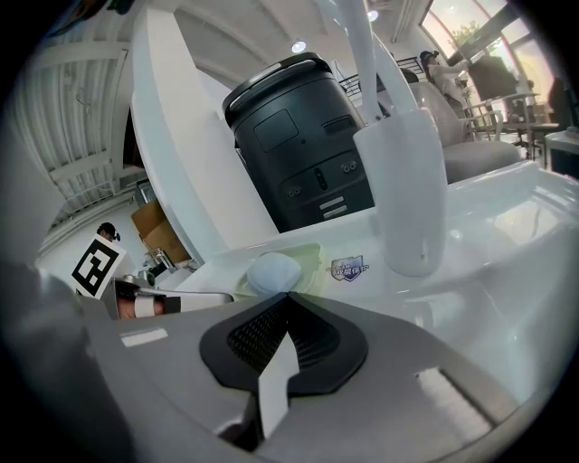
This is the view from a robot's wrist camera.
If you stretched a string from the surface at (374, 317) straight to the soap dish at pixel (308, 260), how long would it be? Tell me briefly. About 10.8 centimetres, straight-line.
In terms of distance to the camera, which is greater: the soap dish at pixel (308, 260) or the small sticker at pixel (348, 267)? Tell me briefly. The soap dish is more distant.
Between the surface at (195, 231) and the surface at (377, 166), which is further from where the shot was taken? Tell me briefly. The surface at (195, 231), by depth.
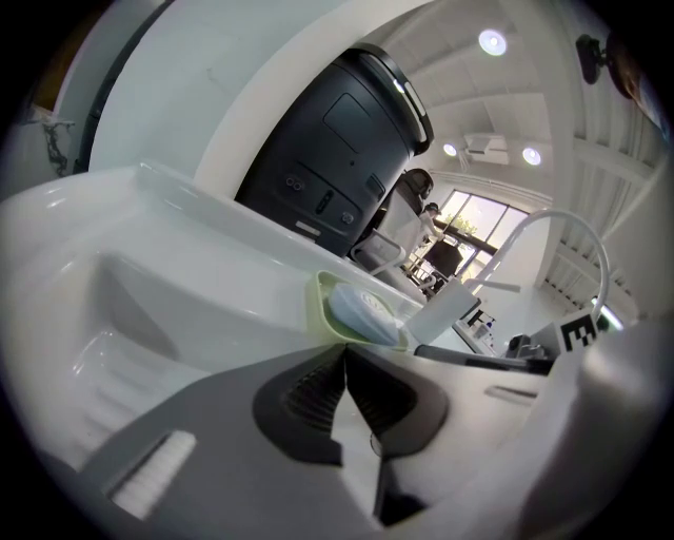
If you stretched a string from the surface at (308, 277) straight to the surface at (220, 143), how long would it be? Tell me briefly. About 19.6 centimetres, straight-line.
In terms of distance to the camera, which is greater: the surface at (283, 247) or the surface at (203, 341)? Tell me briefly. The surface at (283, 247) is more distant.
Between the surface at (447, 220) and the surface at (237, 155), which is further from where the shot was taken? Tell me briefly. The surface at (447, 220), by depth.
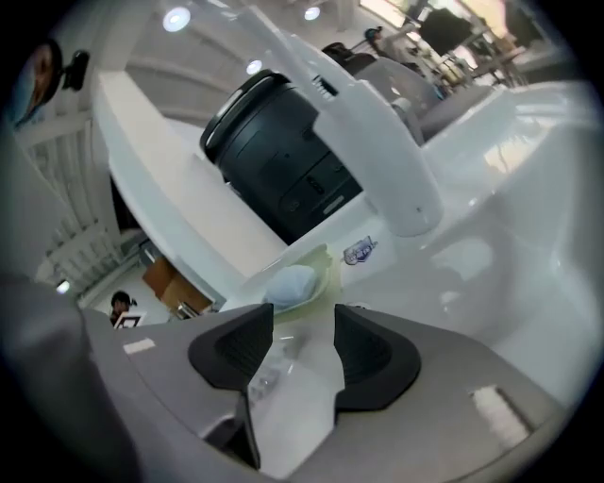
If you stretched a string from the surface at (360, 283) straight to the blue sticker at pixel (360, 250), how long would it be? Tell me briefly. About 3.4 centimetres, straight-line.
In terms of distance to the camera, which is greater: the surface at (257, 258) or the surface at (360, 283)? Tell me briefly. The surface at (257, 258) is more distant.
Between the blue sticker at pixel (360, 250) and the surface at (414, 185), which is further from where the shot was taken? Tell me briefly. The blue sticker at pixel (360, 250), by depth.
